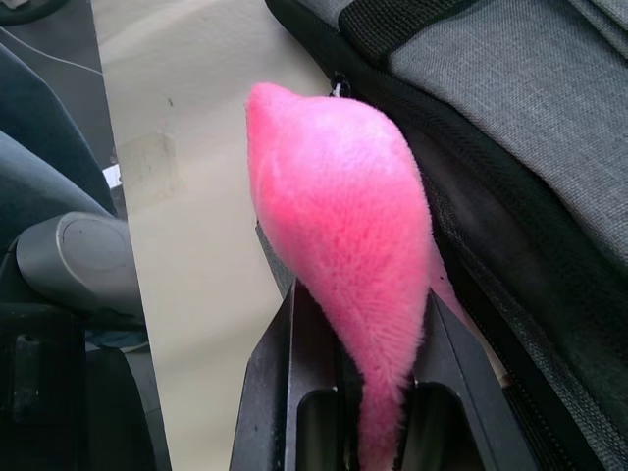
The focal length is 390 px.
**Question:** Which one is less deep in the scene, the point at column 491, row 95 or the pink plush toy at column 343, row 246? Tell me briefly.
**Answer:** Pretty sure it's the pink plush toy at column 343, row 246.

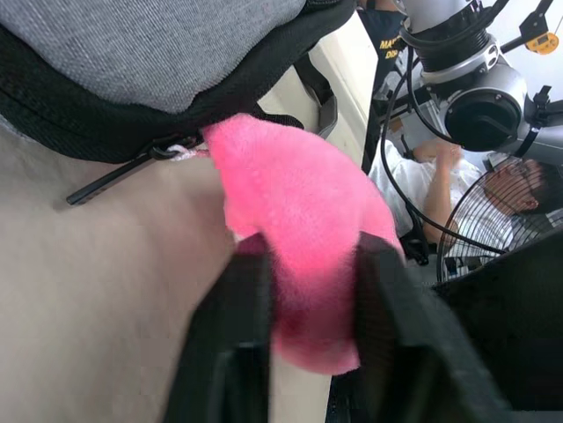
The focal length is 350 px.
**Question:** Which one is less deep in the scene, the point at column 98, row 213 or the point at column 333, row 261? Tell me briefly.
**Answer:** Pretty sure it's the point at column 333, row 261.

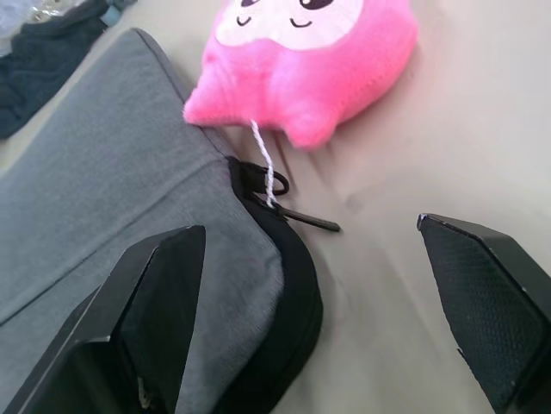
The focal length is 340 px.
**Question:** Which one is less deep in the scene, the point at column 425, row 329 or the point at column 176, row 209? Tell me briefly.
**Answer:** Pretty sure it's the point at column 425, row 329.

